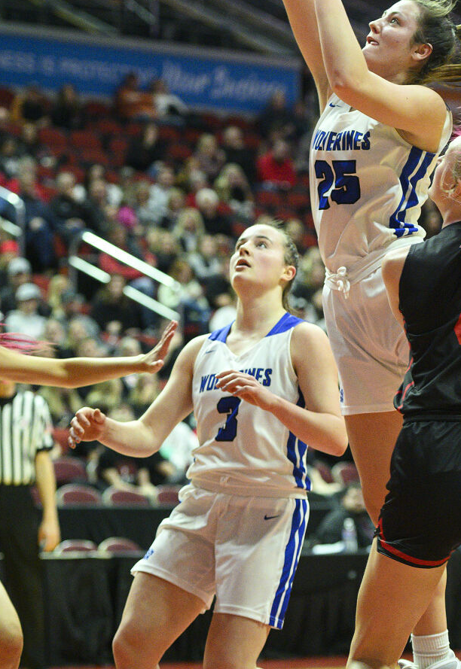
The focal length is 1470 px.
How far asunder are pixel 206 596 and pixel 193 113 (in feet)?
53.4

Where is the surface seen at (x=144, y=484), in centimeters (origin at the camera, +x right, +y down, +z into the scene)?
(-67, 117, 1161)

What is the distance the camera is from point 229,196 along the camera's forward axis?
17684 mm

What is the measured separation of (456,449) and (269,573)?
120cm

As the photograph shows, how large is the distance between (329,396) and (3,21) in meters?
16.9

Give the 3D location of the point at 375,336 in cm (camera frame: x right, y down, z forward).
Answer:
(46, 0, 469)

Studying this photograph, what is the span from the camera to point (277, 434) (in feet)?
15.8

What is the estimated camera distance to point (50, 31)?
67.5 ft

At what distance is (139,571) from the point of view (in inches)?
189

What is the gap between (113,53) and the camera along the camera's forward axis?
21.1 m

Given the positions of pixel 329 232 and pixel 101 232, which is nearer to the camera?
pixel 329 232

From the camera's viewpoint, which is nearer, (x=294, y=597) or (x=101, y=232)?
(x=294, y=597)

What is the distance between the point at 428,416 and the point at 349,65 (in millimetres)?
1041

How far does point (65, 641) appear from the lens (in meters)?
10.2

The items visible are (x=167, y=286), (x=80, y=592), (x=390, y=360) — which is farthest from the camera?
(x=167, y=286)

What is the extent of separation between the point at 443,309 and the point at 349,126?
1123mm

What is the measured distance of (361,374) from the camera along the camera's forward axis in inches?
186

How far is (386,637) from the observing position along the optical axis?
152 inches

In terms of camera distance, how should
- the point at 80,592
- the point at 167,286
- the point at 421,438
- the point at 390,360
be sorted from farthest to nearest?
the point at 167,286 → the point at 80,592 → the point at 390,360 → the point at 421,438

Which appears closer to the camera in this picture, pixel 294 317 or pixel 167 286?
pixel 294 317

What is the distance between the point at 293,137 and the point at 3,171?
559cm

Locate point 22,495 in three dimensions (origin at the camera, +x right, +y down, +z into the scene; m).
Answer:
(-1.25, 0.96, 8.94)

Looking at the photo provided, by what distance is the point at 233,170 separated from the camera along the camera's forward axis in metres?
17.7
